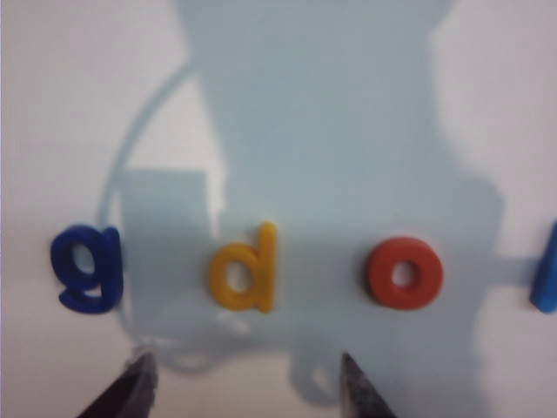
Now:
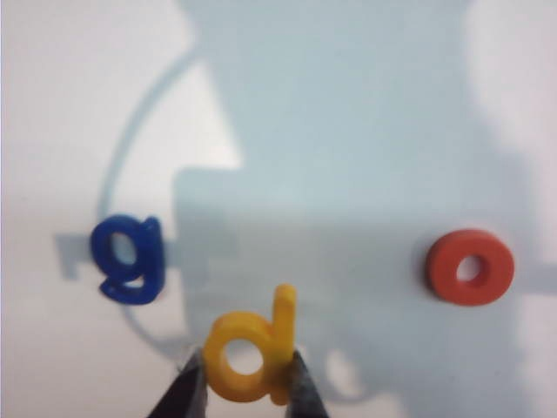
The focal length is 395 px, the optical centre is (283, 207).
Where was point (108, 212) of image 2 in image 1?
[68, 223]
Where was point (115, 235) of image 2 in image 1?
[75, 245]
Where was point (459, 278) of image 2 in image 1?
[394, 283]
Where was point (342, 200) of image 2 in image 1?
[288, 212]
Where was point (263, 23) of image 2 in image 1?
[213, 52]
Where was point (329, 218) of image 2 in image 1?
[277, 228]
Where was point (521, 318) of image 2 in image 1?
[454, 320]
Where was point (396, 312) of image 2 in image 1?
[341, 316]
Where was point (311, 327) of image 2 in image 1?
[263, 333]
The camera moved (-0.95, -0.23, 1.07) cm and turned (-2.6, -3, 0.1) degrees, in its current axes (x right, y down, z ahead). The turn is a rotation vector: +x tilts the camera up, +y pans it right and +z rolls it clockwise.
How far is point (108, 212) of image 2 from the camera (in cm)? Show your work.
Match in image 1: (68, 223)
Lens distortion: small
With the camera's turn undone = (68, 223) rotated by (2.6, 3, -0.1) degrees = (94, 205)
Parallax in x = 94 - 108 = -14 px
Pixels from centre = 94 - 283 = -189 px
Depth = (focal length * move right - pixels from centre * move ahead) / parallax = (395 * (-0.95) - (-189) * 1.07) / (-14) = (-375.25 - (-202.23)) / (-14) = -173.02 / (-14) = 12.4 cm
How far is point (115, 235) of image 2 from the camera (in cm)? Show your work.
Match in image 1: (75, 245)
Lens distortion: small
With the camera's turn undone = (75, 245) rotated by (2.6, 3, -0.1) degrees = (101, 227)
Parallax in x = 101 - 115 = -14 px
Pixels from centre = 101 - 283 = -182 px
Depth = (focal length * move right - pixels from centre * move ahead) / parallax = (395 * (-0.95) - (-182) * 1.07) / (-14) = (-375.25 - (-194.74)) / (-14) = -180.51 / (-14) = 12.9 cm
